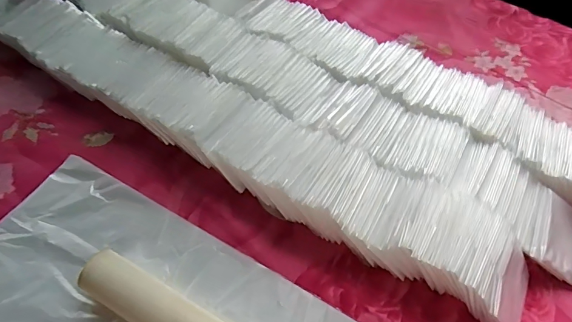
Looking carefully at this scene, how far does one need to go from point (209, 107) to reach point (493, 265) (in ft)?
1.121

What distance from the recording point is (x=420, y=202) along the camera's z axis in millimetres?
380

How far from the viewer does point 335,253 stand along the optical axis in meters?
0.400

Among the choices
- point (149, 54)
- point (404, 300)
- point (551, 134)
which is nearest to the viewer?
point (404, 300)

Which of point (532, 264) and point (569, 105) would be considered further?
point (569, 105)

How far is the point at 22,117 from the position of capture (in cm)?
48.4

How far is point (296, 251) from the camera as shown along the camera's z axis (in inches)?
16.04

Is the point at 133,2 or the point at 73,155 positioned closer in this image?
the point at 73,155

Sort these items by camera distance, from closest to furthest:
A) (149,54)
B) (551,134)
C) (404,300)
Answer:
(404,300) → (551,134) → (149,54)

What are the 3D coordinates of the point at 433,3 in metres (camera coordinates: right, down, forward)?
(0.254, -0.271, 0.611)

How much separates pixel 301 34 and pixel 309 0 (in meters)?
0.131

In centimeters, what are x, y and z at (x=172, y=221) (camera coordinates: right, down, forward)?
(-11.9, 6.4, 42.3)

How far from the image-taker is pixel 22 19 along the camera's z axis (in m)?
0.506

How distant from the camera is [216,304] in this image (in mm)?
374

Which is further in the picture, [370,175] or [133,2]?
[133,2]

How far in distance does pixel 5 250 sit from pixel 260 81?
313 mm

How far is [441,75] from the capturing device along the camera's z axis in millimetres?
464

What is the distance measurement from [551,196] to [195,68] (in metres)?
0.437

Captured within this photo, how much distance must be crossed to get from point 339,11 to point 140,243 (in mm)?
451

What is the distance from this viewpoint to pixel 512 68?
20.94 inches

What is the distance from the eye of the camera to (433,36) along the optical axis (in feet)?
1.869

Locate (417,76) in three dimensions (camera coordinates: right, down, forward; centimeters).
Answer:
(16.9, -10.9, 46.3)

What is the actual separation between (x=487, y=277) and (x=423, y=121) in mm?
183
